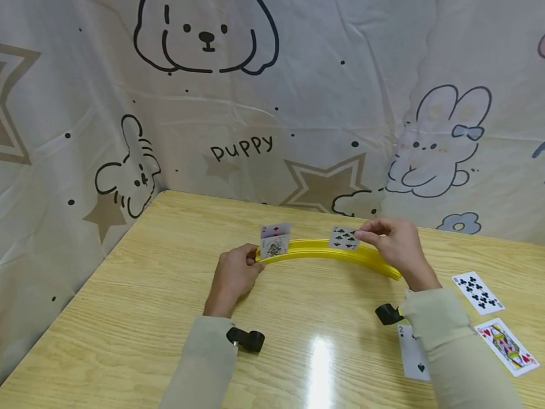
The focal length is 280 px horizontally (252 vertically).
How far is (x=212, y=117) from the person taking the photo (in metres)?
0.561

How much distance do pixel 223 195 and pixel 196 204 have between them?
68mm

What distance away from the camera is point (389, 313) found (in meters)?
0.386

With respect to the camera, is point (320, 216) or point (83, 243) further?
point (320, 216)

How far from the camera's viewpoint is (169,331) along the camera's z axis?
1.543 ft

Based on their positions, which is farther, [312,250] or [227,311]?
[312,250]

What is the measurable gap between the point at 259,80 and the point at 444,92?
0.306 m

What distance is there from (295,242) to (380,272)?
7.20 inches

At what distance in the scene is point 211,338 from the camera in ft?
1.256

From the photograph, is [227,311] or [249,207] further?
[249,207]

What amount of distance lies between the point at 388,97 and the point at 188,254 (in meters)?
0.496

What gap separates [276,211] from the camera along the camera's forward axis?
0.678m

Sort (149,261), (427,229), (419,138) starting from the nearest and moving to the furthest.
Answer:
(419,138) → (149,261) → (427,229)

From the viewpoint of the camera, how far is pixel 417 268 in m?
0.388

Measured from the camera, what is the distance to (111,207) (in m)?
0.571

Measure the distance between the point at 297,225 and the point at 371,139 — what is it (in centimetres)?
25.9

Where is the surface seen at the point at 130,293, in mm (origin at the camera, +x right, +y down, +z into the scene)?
(-253, 177, 515)

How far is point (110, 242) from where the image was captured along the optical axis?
58.5 cm

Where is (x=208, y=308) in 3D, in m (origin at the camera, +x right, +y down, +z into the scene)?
(-0.096, 0.176, 0.430)

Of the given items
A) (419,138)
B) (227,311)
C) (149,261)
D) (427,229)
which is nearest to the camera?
(227,311)

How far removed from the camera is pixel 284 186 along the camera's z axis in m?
0.631

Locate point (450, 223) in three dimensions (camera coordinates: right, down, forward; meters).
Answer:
(0.411, 0.049, 0.621)

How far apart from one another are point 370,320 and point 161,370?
0.343 m
